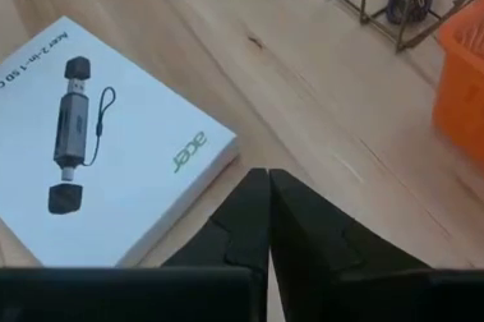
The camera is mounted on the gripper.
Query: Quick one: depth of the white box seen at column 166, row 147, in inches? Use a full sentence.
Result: Measured from the camera, the white box seen at column 166, row 147 is 6.7 inches away.
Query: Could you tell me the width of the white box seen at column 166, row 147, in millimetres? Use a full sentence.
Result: The white box seen at column 166, row 147 has a width of 83 millimetres.
